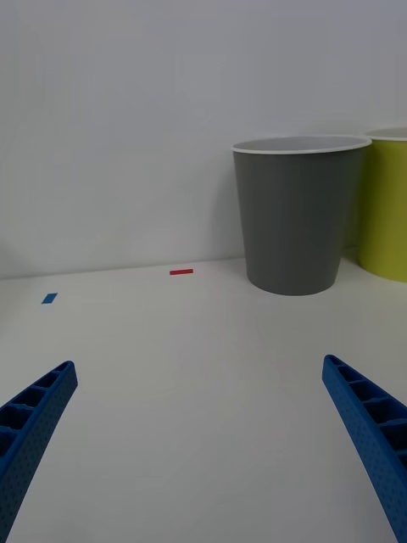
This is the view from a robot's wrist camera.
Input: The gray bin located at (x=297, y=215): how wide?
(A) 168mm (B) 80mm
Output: (A)
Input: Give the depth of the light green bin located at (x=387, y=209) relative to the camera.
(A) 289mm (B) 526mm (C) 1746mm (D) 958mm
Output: (B)
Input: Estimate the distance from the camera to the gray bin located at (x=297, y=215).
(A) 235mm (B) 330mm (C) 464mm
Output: (C)
